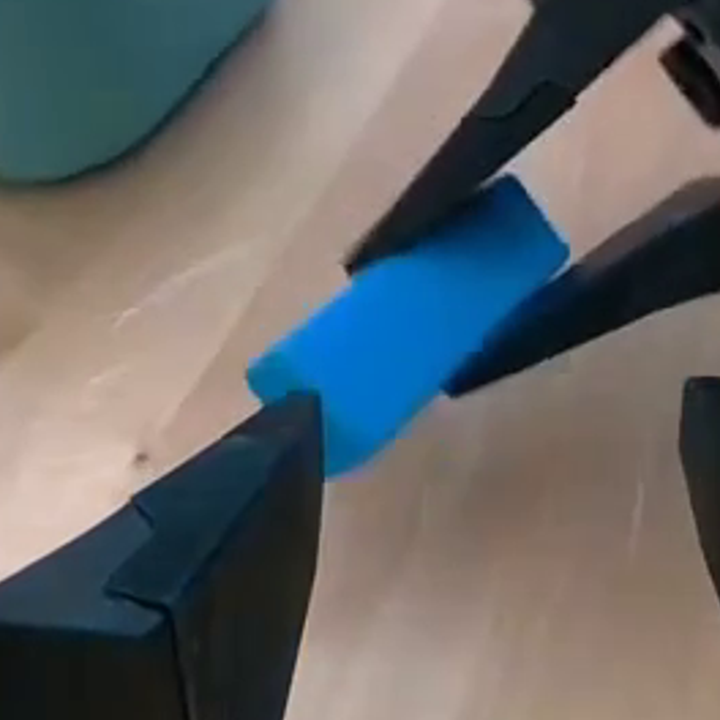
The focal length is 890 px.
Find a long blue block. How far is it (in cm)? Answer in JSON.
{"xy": [399, 331], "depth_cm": 15.0}
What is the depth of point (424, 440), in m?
0.231
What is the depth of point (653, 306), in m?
0.159
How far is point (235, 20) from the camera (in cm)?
29.1
